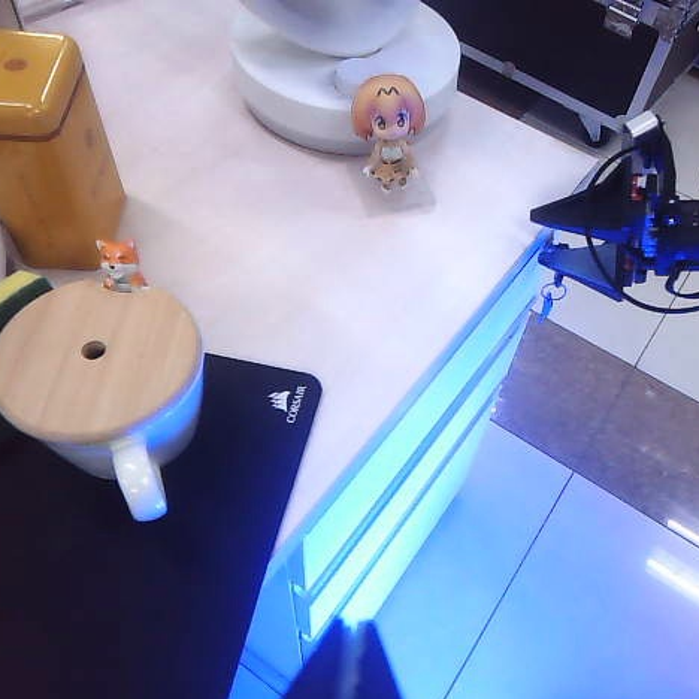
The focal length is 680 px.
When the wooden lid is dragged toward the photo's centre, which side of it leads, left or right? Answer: right
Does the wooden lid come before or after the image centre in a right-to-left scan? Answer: after
